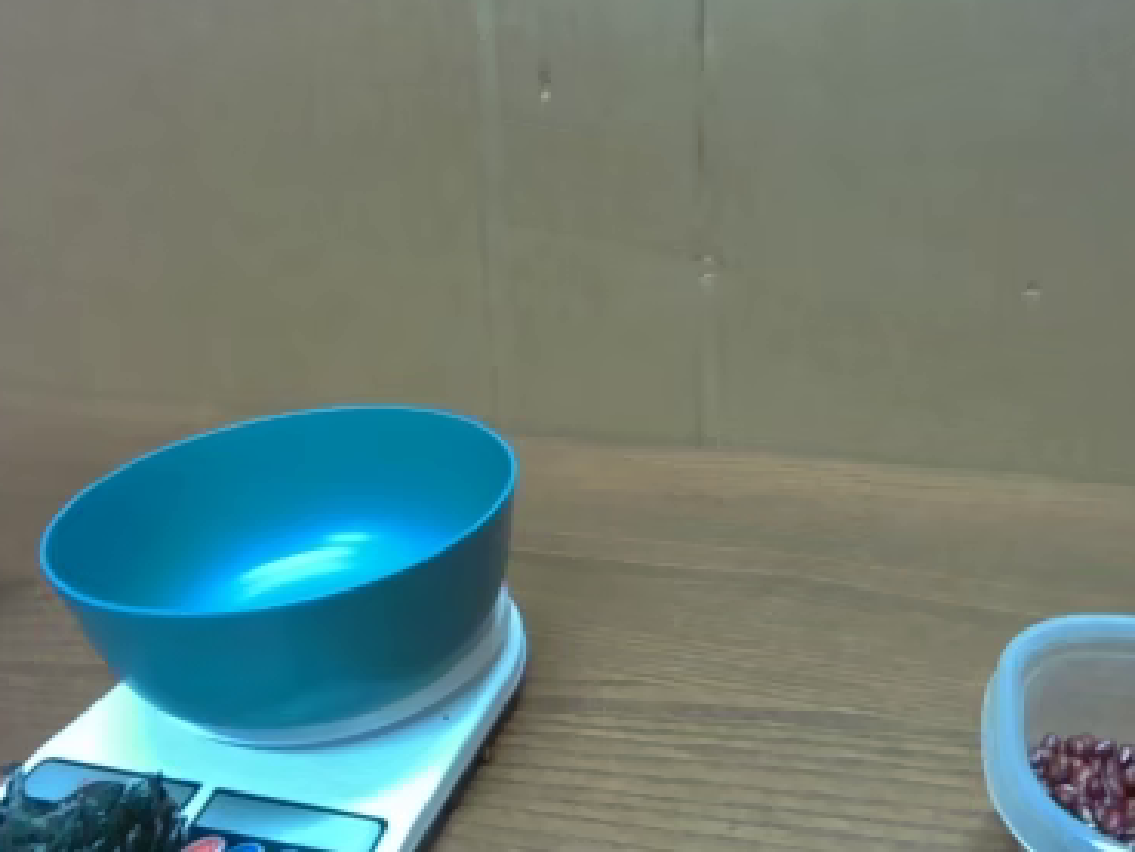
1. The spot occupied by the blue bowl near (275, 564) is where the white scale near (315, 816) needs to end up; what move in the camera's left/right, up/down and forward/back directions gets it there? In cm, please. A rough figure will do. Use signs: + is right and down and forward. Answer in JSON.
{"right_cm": -5, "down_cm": -7, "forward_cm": 10}
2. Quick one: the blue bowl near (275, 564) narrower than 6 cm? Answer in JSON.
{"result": false}
